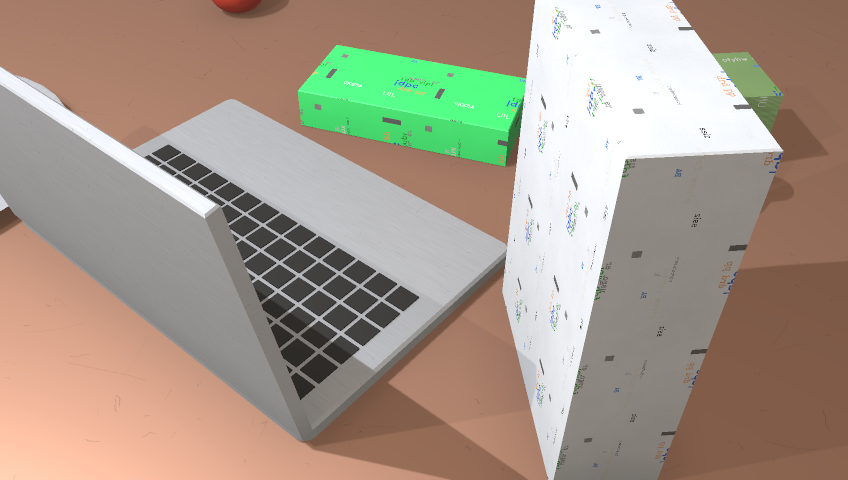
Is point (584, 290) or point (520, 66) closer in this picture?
point (584, 290)

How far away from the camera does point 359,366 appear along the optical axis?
18.95 inches

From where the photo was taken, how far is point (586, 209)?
0.337m

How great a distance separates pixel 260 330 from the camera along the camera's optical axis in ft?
1.207

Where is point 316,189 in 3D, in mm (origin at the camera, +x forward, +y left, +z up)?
(607, 81, 38)

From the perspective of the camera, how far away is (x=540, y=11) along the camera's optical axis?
15.57 inches

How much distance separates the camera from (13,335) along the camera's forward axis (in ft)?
1.677

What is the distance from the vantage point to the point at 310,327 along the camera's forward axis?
0.502m

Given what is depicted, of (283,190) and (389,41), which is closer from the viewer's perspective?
(283,190)

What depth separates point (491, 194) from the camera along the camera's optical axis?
625mm

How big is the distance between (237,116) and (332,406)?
31.5cm

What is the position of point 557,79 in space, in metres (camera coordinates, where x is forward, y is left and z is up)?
(0.371, -0.062, 0.074)

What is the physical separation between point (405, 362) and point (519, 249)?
100 mm

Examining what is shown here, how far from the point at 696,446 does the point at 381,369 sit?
7.37 inches

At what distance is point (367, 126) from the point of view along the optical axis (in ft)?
2.195

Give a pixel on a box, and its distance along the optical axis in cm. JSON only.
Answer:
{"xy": [415, 104], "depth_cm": 65.4}

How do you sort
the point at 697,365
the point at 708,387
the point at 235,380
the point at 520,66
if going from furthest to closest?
1. the point at 520,66
2. the point at 708,387
3. the point at 235,380
4. the point at 697,365

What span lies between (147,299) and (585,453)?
10.41 inches
